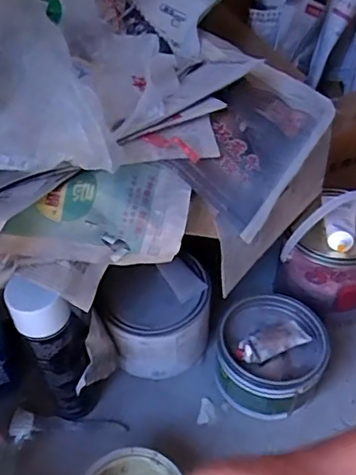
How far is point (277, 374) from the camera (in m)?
0.72
